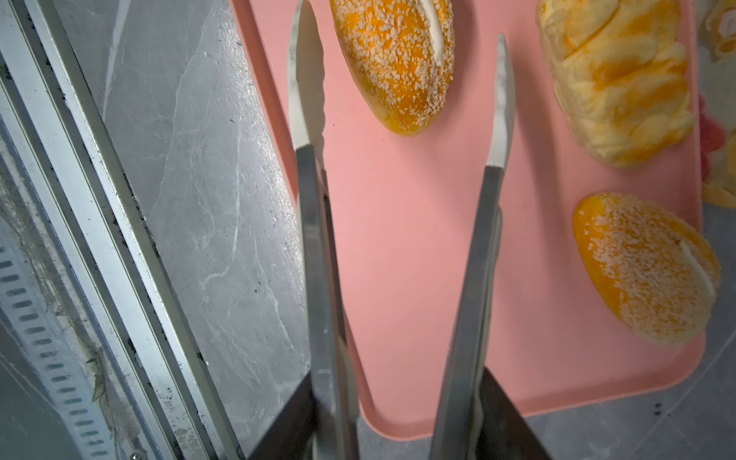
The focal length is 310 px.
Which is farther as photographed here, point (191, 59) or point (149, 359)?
point (149, 359)

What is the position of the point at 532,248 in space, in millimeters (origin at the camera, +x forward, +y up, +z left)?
(223, -13, -123)

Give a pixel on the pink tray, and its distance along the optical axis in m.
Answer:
(411, 225), 0.230 m

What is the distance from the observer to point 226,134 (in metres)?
0.230

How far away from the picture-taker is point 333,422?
7.4 cm

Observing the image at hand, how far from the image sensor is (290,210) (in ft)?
0.789

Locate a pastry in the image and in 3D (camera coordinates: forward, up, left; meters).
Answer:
(618, 65), at (0.146, 0.080, -0.131)

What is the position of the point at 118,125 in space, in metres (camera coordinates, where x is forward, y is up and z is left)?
(0.238, 0.072, 0.178)

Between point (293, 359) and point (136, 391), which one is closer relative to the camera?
point (293, 359)

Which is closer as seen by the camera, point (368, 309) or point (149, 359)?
point (368, 309)

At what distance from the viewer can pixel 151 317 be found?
0.284 m

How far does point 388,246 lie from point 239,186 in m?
0.119

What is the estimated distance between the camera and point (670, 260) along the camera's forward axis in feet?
0.547

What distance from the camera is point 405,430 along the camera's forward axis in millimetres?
278

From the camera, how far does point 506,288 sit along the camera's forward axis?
235mm

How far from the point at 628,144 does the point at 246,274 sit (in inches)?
10.73

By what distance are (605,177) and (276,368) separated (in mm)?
293

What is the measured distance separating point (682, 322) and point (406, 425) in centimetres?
21.4

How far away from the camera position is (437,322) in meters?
0.250
